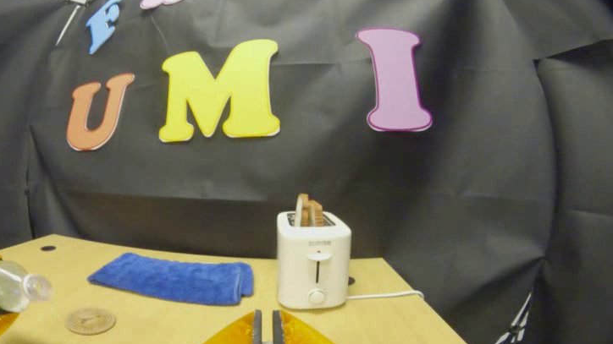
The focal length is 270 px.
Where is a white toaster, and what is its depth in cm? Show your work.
Position in the image: (314, 246)
Edge pixels: (277, 259), (349, 259)
Apparent span = 349 − 277 = 72 px
True span ≈ 11.7 cm
Depth = focal length × true span / apparent span = 270 × 11.7 / 72 = 43.9 cm
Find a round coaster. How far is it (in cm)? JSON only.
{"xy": [92, 319], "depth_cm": 33.9}
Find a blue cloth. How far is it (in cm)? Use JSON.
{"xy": [186, 281], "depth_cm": 51.4}
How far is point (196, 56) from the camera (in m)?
0.690
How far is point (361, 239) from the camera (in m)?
0.643
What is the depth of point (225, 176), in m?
0.675
